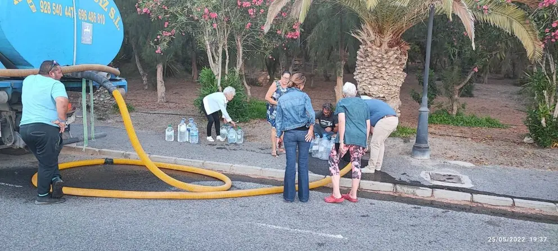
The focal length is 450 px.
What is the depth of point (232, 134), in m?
9.73
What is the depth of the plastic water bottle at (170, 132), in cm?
985.2
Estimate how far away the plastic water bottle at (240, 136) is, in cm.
981.2
